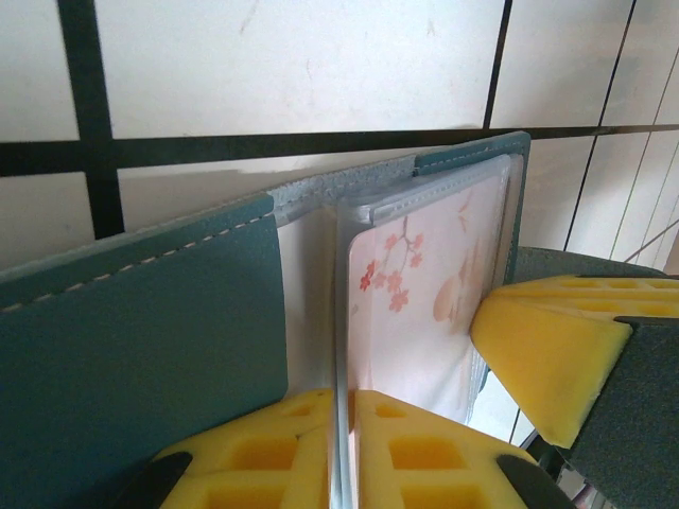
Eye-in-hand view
nearer of the surface at x=380, y=466 and the credit card located at x=424, y=276 ... surface at x=380, y=466
the surface at x=660, y=177 vs the surface at x=582, y=213 farther ... surface at x=660, y=177
the surface at x=644, y=351 z distance from camera (inches) ... 3.5
nearest pick (the surface at x=311, y=393, the surface at x=464, y=405) ... surface at x=311, y=393
the surface at x=389, y=372 depth estimate (inches) ... 4.1
